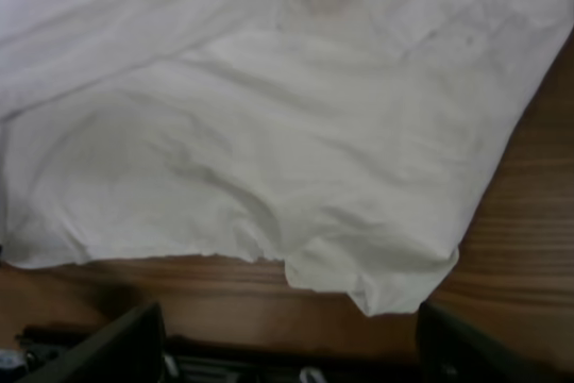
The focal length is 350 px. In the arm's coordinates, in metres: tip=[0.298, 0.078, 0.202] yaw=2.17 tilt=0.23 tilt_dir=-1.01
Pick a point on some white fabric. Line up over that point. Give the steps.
White fabric: at (250, 129)
Where the gripper would land: (356, 131)
Offset right in the picture ≈ -0.094 m
Offset up in the picture ≈ -0.005 m
Picture right, in the arm's axes = (cos(yaw), sin(yaw)) = (cos(2.17), sin(2.17)) = (-0.564, 0.826)
Picture up, in the arm's axes = (-sin(yaw), cos(yaw)) = (-0.826, -0.564)
Move = offset right × picture right + offset up × picture up = -0.094 × (-0.564, 0.826) + (-0.005) × (-0.826, -0.564) = (0.057, -0.075) m
New position = tip + move = (0.298, 0.078) + (0.057, -0.075) = (0.355, 0.003) m
Length of the move = √(0.057² + (-0.075)²) = 0.094 m
Already lined up (within 0.02 m)? 0.094 ≥ 0.02, so no
